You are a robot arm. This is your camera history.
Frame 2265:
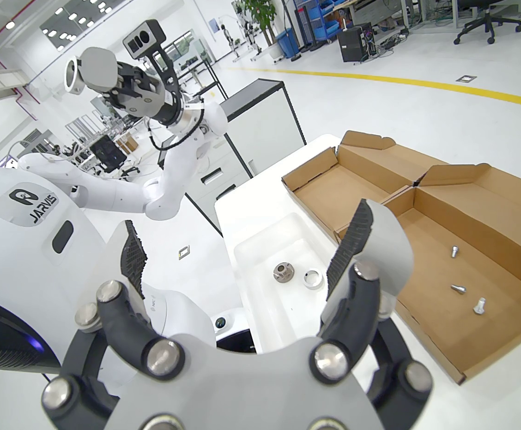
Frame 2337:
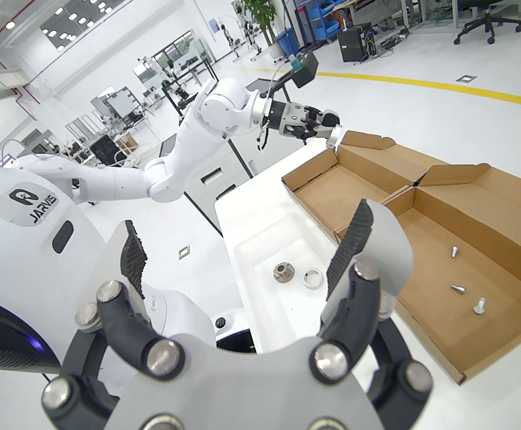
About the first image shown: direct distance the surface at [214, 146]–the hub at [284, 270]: 2.5 feet
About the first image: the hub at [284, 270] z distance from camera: 1.9 feet
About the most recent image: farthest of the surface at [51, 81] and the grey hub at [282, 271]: The surface at [51, 81]
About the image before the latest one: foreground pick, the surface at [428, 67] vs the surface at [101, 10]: The surface at [428, 67]
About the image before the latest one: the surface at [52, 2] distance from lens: 13.0 feet
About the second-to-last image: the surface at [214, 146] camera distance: 3.6 feet
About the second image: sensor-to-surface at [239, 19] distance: 15.0 feet
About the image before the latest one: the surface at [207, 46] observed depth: 16.6 feet
